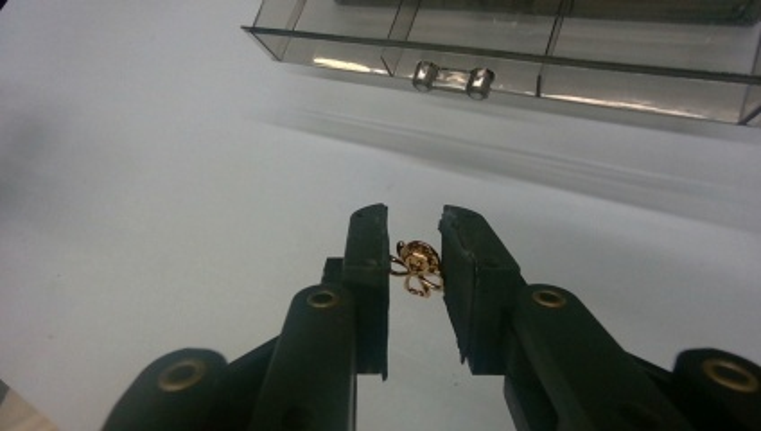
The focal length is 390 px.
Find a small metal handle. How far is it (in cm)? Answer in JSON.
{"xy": [447, 79], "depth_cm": 17.2}
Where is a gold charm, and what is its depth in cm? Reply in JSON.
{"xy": [419, 259], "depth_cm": 10.6}
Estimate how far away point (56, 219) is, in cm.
29.2
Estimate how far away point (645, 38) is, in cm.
19.6
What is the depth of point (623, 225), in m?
0.174
